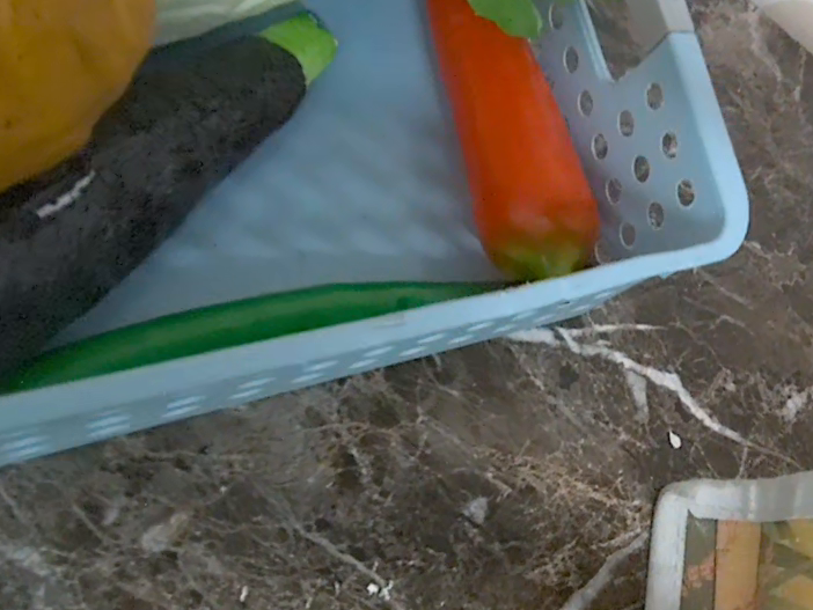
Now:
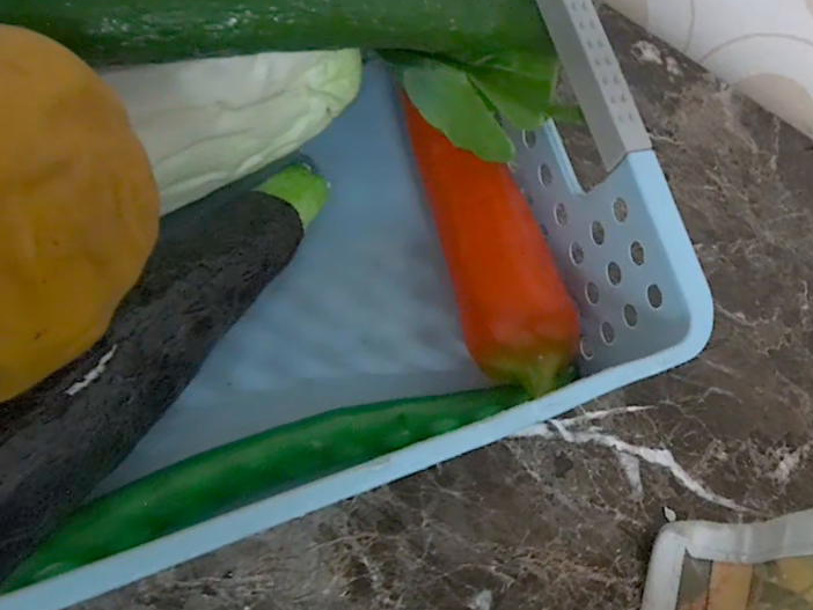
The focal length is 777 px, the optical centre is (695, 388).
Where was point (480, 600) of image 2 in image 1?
[474, 506]
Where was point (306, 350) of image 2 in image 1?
[302, 218]
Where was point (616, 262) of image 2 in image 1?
[644, 156]
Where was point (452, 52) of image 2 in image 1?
out of view
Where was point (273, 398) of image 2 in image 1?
[264, 265]
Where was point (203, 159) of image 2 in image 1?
out of view
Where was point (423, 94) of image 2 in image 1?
out of view
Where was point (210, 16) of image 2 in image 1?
out of view
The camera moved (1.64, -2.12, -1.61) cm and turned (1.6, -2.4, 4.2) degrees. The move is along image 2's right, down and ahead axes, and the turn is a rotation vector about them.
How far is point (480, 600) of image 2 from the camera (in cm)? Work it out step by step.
Match in image 1: (474, 506)
Lens distortion: small, but non-square pixels can throw off triangulation
Depth ≈ 26.9 cm
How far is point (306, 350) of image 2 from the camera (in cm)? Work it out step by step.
Match in image 1: (302, 218)
Lens distortion: small, but non-square pixels can throw off triangulation
Depth ≈ 25.4 cm
